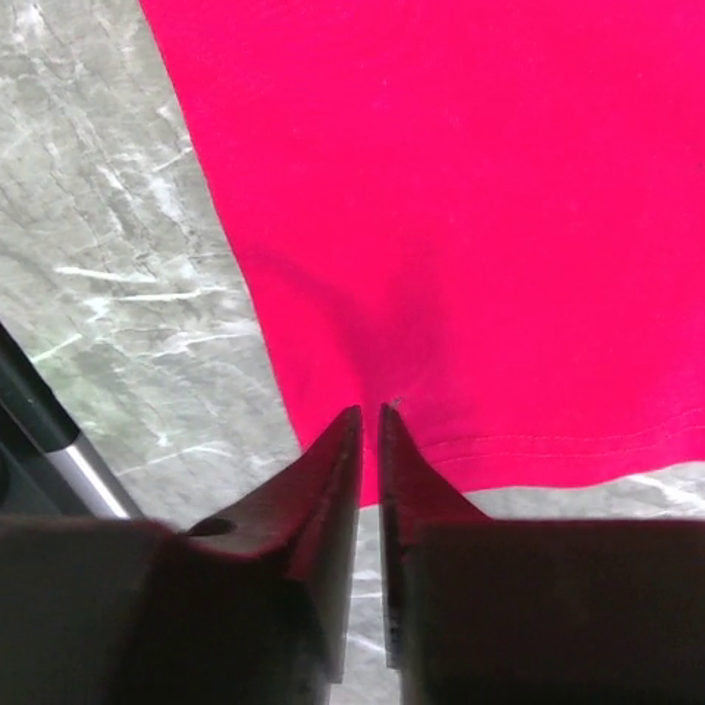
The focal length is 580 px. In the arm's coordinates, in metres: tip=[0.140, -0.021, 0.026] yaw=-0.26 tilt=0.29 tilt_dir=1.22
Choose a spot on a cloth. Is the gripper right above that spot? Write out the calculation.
Cloth: at (545, 226)
Spot straight below the gripper: (369, 379)
Offset right in the image ≈ 0.044 m
Offset up in the image ≈ 0.045 m
Image right, in the arm's axes = (cos(yaw), sin(yaw)) = (cos(-0.26), sin(-0.26)) = (0.966, -0.257)
Image up, in the arm's axes = (-sin(yaw), cos(yaw)) = (0.257, 0.966)
Move = offset right · image right + offset up · image up = 0.044 · (0.966, -0.257) + 0.045 · (0.257, 0.966) = (0.054, 0.032) m
Target = tip + move = (0.140, -0.021) + (0.054, 0.032) = (0.194, 0.011) m
Distance to move = √(0.054² + 0.032²) = 0.063 m
Lined up (within 0.02 m)? 0.063 ≥ 0.02, so no
